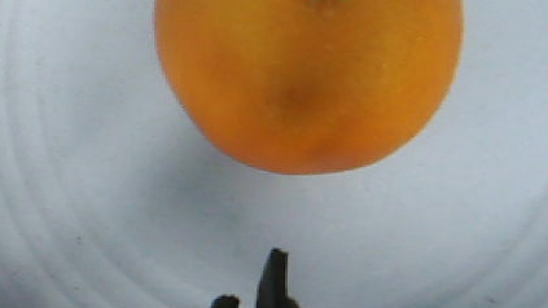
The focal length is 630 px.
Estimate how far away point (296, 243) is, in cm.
19.3
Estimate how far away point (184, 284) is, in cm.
19.2
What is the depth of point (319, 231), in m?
0.19
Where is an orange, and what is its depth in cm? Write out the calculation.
Pixel: (307, 31)
Edges: (157, 45), (459, 45)
Size in pixels = 459 − 157 = 302 px
True size ≈ 6.9 cm
Depth = focal length × true size / size in pixels = 630 × 6.9 / 302 = 14.4 cm
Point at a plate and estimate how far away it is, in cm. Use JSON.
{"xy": [483, 271], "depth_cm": 19.3}
